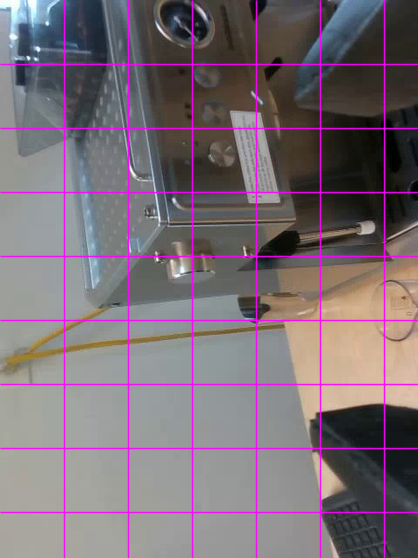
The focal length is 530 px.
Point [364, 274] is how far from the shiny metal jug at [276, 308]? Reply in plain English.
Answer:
Approximately 0.176 meters.
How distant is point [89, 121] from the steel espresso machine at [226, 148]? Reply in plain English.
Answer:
Looks like 0.209 meters.
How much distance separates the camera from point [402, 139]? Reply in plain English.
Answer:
It's about 0.501 meters away.
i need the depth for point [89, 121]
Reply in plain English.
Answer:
Close to 0.510 meters.
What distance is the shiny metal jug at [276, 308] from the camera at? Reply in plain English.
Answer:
I'd estimate 0.721 meters.
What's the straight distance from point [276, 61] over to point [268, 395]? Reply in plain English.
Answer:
It comes to 0.968 meters.
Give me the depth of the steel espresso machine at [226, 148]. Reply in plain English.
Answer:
I'd say 0.358 meters.
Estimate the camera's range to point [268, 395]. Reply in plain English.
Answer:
The depth is 1.295 meters.
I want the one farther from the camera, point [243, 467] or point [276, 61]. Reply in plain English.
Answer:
Point [243, 467], by depth.
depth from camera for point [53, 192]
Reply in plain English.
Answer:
It's roughly 1.247 meters from the lens.
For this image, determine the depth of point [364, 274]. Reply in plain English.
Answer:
Estimated at 0.572 meters.
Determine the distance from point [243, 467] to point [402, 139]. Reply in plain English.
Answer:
My estimate is 0.924 meters.
